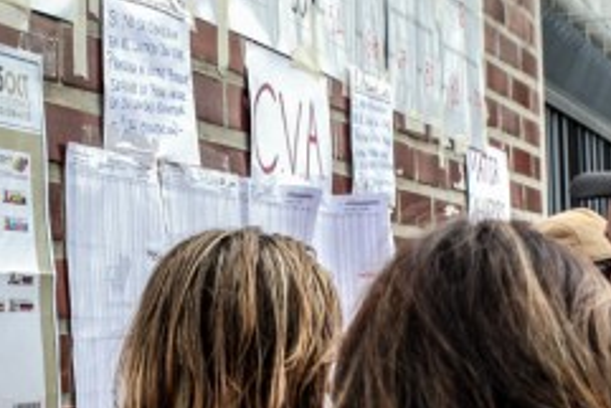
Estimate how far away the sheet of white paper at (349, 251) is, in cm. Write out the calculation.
Edge pixels: (339, 194), (349, 323)
True span ≈ 29.8 cm
Span in pixels = √((349 − 339)² + (323 − 194)²) = 129 px
Focal length ≈ 1350 px
Distance = focal length × true span / span in pixels = 1350 × 29.8 / 129 = 311.9 cm
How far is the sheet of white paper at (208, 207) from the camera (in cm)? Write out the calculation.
Edge pixels: (163, 201), (246, 201)
True span ≈ 15.3 cm
Span in pixels = 246 − 163 = 83 px
Distance = focal length × true span / span in pixels = 1350 × 15.3 / 83 = 248.9 cm
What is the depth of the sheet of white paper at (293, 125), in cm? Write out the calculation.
Edge pixels: (245, 43), (329, 189)
True span ≈ 35.2 cm
Span in pixels = √((329 − 245)² + (189 − 43)²) = 168 px
Distance = focal length × true span / span in pixels = 1350 × 35.2 / 168 = 282.9 cm
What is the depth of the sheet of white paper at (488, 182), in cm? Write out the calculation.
Edge pixels: (486, 145), (489, 218)
True span ≈ 22.6 cm
Span in pixels = √((489 − 486)² + (218 − 145)²) = 73 px
Distance = focal length × true span / span in pixels = 1350 × 22.6 / 73 = 417.9 cm
